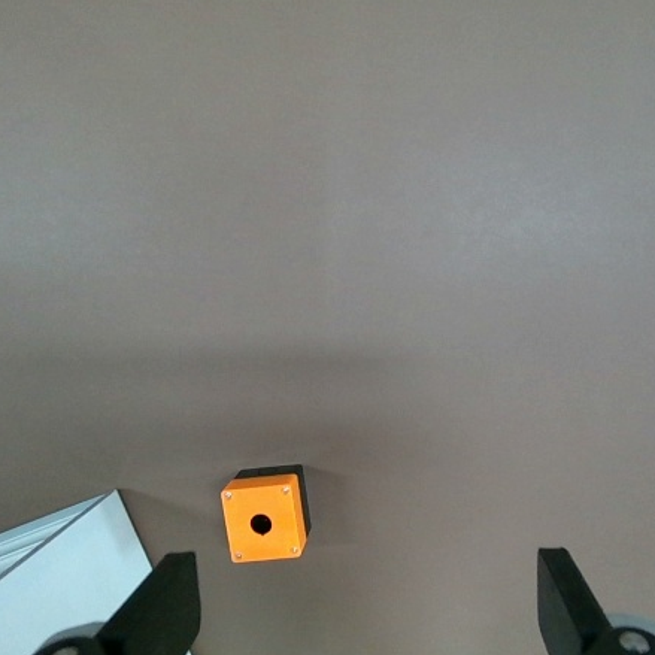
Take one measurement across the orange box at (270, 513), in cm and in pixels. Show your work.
Physical size ≈ 8.4 cm
Edges: (225, 519), (308, 509)
Apparent size = √((308 - 225)² + (519 - 509)²) = 84 px
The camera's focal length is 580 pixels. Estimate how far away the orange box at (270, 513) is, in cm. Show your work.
Distance = focal length · physical size / apparent size = 580 · 8.4 / 84 = 58.0 cm
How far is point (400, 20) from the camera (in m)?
0.572
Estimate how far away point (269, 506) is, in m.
0.583
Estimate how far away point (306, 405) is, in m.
0.630
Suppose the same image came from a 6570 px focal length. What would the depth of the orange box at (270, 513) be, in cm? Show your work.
Distance = focal length · physical size / apparent size = 6570 · 8.4 / 84 = 657.0 cm
